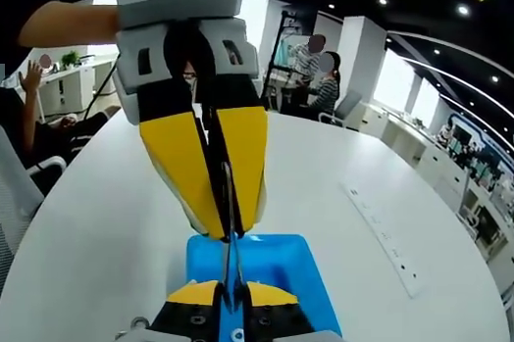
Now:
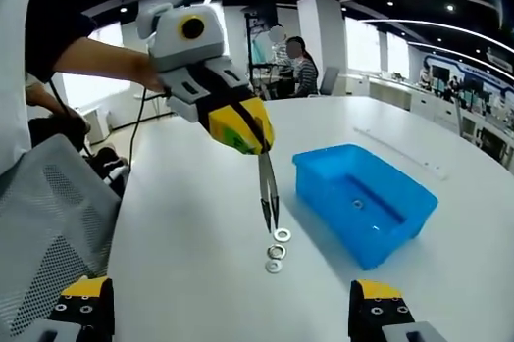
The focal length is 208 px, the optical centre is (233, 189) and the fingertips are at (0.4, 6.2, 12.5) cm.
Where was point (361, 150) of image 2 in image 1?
[304, 245]
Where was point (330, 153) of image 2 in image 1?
[267, 243]
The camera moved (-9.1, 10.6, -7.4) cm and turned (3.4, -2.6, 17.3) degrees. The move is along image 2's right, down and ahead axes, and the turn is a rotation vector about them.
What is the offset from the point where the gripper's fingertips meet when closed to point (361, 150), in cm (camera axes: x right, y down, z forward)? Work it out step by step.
Same point in image 1: (304, 245)
Lens distortion: too large to triangulate
Depth by eye: about 26.5 cm
Right of the camera: about 19.1 cm
Down from the camera: about -5.9 cm
From the fingertips = (right, down, depth) - fingertips = (19.1, -5.9, 26.5) - (0.4, 6.2, 12.5) = (18.7, -12.1, 14.0) cm
Is that point where the fingertips would close? no
